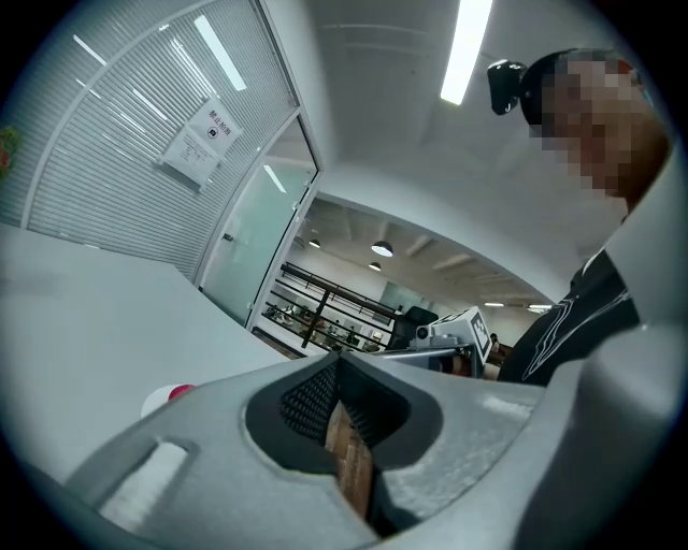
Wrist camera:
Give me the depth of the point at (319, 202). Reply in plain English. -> From the viewpoint of this photo, the point at (319, 202) is 4.46 m away.
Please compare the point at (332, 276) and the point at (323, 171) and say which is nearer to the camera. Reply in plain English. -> Checking the point at (332, 276) against the point at (323, 171), the one with less depth is the point at (323, 171).
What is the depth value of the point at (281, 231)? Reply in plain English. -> The range from the camera to the point at (281, 231) is 1.95 m.
